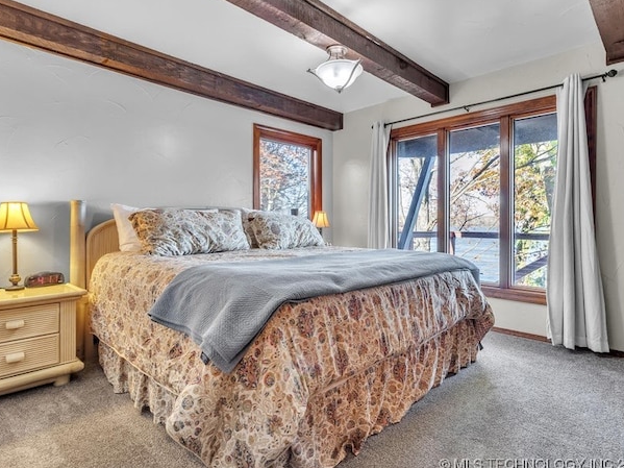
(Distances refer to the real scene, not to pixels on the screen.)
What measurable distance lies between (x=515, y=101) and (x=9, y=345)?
4.12 metres

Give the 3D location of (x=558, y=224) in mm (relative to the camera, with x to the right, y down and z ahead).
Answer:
(1962, -75, 2949)

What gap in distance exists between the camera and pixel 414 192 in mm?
4166

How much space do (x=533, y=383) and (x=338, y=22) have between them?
8.62 ft

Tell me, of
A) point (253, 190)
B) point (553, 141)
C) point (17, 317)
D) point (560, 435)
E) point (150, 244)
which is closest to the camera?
point (560, 435)

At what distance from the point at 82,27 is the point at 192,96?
1.00 meters

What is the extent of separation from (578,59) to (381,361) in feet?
9.57

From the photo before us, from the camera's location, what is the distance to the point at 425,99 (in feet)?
12.1

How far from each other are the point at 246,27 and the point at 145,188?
5.02 ft

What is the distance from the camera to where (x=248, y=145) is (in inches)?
154

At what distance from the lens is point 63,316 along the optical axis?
7.63 ft

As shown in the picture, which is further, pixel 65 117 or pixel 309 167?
pixel 309 167

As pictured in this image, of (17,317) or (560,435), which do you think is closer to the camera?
(560,435)

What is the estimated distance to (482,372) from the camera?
2.49 m

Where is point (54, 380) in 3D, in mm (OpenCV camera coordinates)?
(-1558, 889, 2317)

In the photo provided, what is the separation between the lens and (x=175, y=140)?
3.36 meters

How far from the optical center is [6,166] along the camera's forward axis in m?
2.53

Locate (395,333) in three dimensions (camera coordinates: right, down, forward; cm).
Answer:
(41, 49, 186)

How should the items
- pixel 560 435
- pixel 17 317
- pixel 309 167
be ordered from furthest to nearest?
pixel 309 167
pixel 17 317
pixel 560 435

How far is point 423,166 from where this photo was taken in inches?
161

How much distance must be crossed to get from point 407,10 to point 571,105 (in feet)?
5.08

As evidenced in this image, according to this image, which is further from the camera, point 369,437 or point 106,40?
point 106,40

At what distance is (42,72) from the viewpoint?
8.73ft
